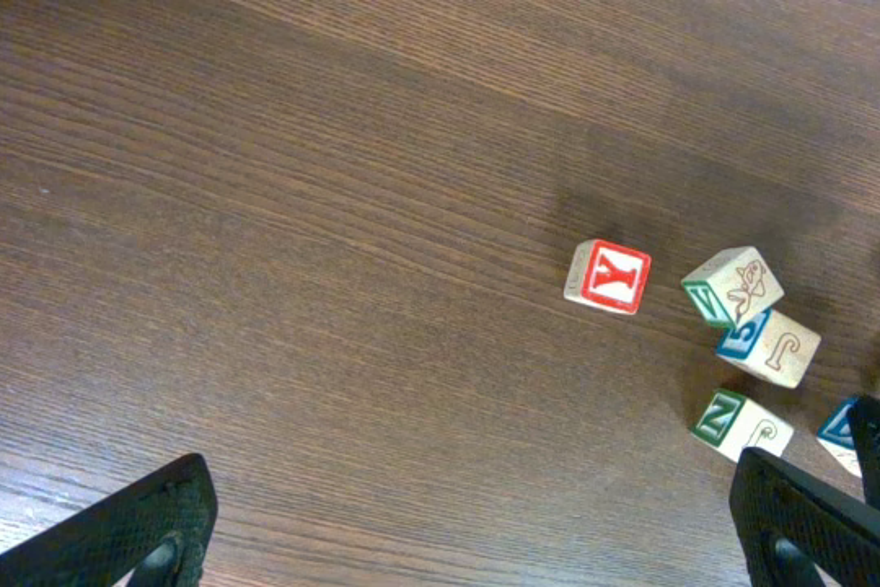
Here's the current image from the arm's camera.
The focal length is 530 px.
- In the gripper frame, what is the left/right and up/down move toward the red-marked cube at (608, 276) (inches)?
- 2.5 inches right; 1.3 inches down
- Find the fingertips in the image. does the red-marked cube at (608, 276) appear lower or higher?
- higher
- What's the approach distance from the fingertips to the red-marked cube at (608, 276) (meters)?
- 0.162 meters
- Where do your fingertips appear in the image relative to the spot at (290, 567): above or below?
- above
